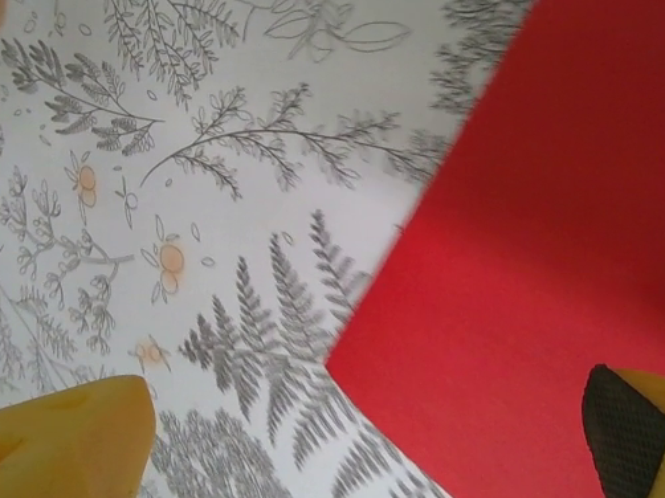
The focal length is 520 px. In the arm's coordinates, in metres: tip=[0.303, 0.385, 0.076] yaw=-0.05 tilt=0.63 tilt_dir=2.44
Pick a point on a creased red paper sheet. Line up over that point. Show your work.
Creased red paper sheet: at (598, 221)
Going straight down, the gripper lands at: (472, 312)
Offset right in the image: about 0.032 m
Offset up in the image: about 0.027 m
Image right, in the arm's axes = (cos(yaw), sin(yaw)) = (cos(-0.05), sin(-0.05)) = (0.999, -0.050)
Image up, in the arm's axes = (-sin(yaw), cos(yaw)) = (0.050, 0.999)
Move = offset right * image right + offset up * image up = 0.032 * (0.999, -0.050) + 0.027 * (0.050, 0.999) = (0.033, 0.025) m
Goal = tip + move = (0.303, 0.385) + (0.033, 0.025) = (0.336, 0.410) m
Length of the move = sqrt(0.033^2 + 0.025^2) = 0.041 m
Lined up before the move (within 0.02 m)? 0.041 >= 0.02, so no
